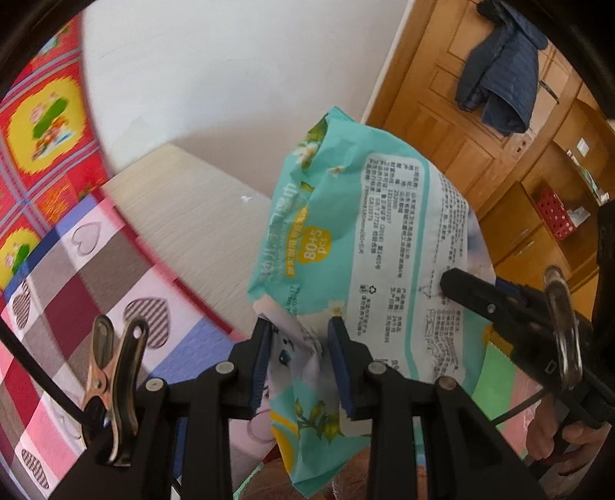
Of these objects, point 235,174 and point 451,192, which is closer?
point 451,192

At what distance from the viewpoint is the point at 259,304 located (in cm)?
11.2

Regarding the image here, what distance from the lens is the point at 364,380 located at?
7.1 centimetres

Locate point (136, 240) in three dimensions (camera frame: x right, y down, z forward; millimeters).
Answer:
(-183, -25, 221)

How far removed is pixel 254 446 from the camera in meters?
0.147

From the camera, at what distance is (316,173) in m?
0.115

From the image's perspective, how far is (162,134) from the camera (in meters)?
0.308

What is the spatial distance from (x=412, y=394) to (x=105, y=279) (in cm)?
27.5

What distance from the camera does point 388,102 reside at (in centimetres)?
106.9

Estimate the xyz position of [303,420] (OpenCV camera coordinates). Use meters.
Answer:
(0.003, 0.080, 0.100)

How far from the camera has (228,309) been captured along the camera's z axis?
0.208 m

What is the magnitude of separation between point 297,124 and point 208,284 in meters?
0.666

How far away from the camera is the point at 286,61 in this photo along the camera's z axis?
41.5cm

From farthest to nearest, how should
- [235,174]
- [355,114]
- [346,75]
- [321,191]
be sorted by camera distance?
[355,114] → [346,75] → [235,174] → [321,191]

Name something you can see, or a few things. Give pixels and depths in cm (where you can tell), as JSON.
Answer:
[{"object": "teal wet-wipe packet", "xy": [364, 249], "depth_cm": 12.1}, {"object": "wooden door", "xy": [461, 134], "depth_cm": 92.1}, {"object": "pale wooden table", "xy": [191, 215], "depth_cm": 25.5}, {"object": "checked heart-print cover", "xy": [96, 276], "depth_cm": 18.8}, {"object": "dark blue jacket", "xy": [499, 88]}]

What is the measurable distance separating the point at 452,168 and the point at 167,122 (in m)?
1.417

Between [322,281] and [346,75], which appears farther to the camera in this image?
[346,75]

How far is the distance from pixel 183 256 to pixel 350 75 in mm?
953
